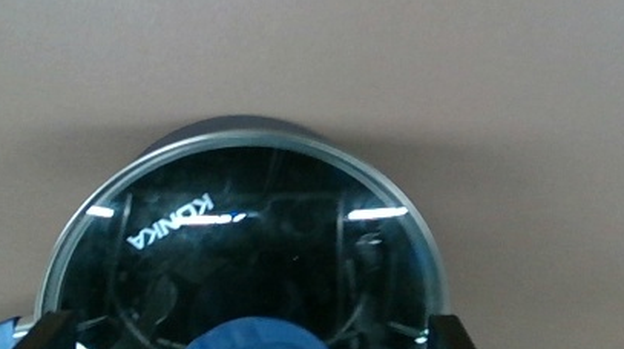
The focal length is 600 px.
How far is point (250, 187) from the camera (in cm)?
24.7
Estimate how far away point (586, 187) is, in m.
0.353
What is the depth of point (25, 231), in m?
0.322
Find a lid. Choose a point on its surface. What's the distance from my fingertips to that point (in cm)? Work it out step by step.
Where the fingertips would meet: at (254, 325), depth ~ 16.4 cm
Lid: at (244, 218), depth ~ 24.6 cm
Forward = object depth - fingertip depth = 24.6 - 16.4 = 8.2 cm
Right of the fingertips ~ -0.9 cm
Down from the fingertips ~ -1.4 cm
Distance = sqrt(forward**2 + right**2 + down**2) = sqrt(8.2**2 + (-0.9)**2 + (-1.4)**2) = 8.4 cm
